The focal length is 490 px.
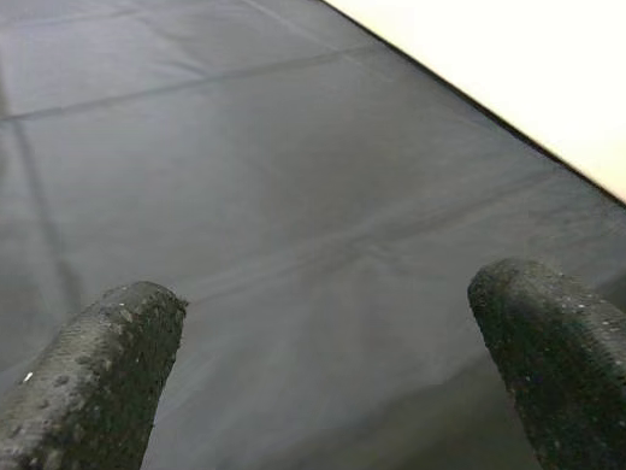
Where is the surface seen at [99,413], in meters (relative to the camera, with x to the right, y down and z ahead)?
(-0.029, 0.024, 0.063)

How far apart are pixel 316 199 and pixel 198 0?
1.132 feet

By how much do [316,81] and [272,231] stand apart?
177mm

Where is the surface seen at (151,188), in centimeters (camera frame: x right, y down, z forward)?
(-9.0, -2.6, 26.9)

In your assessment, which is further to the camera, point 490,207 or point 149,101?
point 149,101

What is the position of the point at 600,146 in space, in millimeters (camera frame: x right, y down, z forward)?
(165, -51, 286)

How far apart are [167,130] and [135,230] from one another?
99mm

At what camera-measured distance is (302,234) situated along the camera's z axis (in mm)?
247

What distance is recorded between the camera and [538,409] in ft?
0.262

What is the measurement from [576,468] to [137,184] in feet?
0.820

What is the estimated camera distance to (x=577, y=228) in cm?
26.1

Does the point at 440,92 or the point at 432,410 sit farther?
the point at 440,92

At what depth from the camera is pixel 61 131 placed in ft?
1.009

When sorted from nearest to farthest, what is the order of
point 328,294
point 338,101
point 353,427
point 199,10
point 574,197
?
point 353,427
point 328,294
point 574,197
point 338,101
point 199,10

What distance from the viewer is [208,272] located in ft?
0.736

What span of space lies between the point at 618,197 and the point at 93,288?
0.924 ft

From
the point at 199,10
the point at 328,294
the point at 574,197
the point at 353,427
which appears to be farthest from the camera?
the point at 199,10

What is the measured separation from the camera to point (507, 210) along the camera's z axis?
0.270 meters

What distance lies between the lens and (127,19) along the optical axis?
0.458 meters

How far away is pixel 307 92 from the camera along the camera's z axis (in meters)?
0.367

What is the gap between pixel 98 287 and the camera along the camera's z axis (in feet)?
0.698

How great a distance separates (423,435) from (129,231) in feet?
0.542

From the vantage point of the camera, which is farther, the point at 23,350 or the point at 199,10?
the point at 199,10
